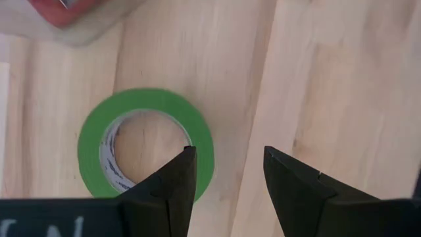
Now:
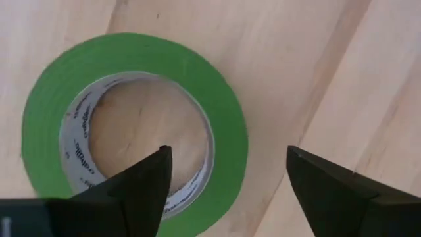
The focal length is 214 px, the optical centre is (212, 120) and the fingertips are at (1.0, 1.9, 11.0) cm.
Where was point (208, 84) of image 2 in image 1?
[179, 108]
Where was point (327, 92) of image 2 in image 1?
[260, 94]
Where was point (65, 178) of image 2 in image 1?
[108, 182]
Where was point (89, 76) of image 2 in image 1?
[110, 119]
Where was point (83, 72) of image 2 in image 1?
[106, 117]
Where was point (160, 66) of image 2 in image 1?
[149, 104]
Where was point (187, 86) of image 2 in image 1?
[168, 111]
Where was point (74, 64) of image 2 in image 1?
[99, 115]
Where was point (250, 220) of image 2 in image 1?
[232, 192]
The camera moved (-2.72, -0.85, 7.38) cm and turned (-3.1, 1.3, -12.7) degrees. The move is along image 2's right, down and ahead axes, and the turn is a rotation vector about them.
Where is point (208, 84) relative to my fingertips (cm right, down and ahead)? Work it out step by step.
Match in image 1: (179, 108)
Lens distortion: small
Corrected for the turn = (179, 108) rotated by (3.1, -1.3, 12.7) degrees = (179, 89)
Parallax in x = 179 − 208 = -29 px
Pixels from centre = 179 − 212 = -33 px
Depth = (focal length × move right − pixels from centre × move ahead) ÷ parallax = (214 × (-2.72) − (-33) × 7.38) ÷ (-29) = (-582.08 − (-243.54)) ÷ (-29) = -338.54 ÷ (-29) = 11.7 cm
Right of the camera = (x − centre x) × depth ÷ focal length = (208 − 212) × 11.7 ÷ 214 = -0.2 cm
Down from the camera = (y − centre y) × depth ÷ focal length = (84 − 120) × 11.7 ÷ 214 = -2.0 cm
From the fingertips = (right, down, depth) − fingertips = (-0.2, -2.0, 11.7) − (1.0, 1.9, 11.0) = (-1.2, -3.9, 0.7) cm
Between the fingers? no
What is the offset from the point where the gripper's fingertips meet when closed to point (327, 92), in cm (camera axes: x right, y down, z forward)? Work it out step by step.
Match in image 1: (260, 94)
Lens distortion: small
Corrected for the turn = (260, 94) rotated by (3.1, -1.3, 12.7) degrees = (261, 93)
Parallax in x = 261 − 327 = -66 px
Pixels from centre = 261 − 212 = 49 px
Depth = (focal length × move right − pixels from centre × move ahead) ÷ parallax = (214 × (-2.72) − 49 × 7.38) ÷ (-66) = (-582.08 − 361.62) ÷ (-66) = -943.7 ÷ (-66) = 14.3 cm
Right of the camera = (x − centre x) × depth ÷ focal length = (327 − 212) × 14.3 ÷ 214 = 7.7 cm
Down from the camera = (y − centre y) × depth ÷ focal length = (92 − 120) × 14.3 ÷ 214 = -1.9 cm
From the fingertips = (right, down, depth) − fingertips = (7.7, -1.9, 14.3) − (1.0, 1.9, 11.0) = (6.7, -3.8, 3.3) cm
Between the fingers? no
